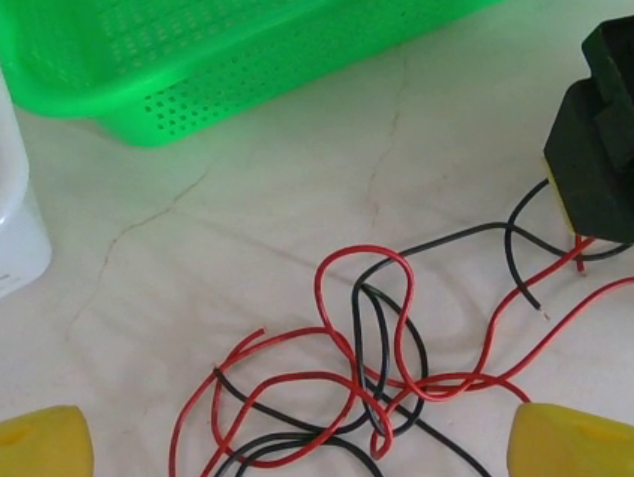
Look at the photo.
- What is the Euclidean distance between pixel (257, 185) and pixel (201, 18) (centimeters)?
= 14.3
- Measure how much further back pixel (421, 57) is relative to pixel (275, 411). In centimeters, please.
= 8.3
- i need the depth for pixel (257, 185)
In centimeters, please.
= 35.6
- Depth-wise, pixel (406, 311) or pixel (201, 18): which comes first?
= pixel (406, 311)
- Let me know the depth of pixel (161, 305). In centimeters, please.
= 33.0
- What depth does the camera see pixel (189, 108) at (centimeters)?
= 33.5
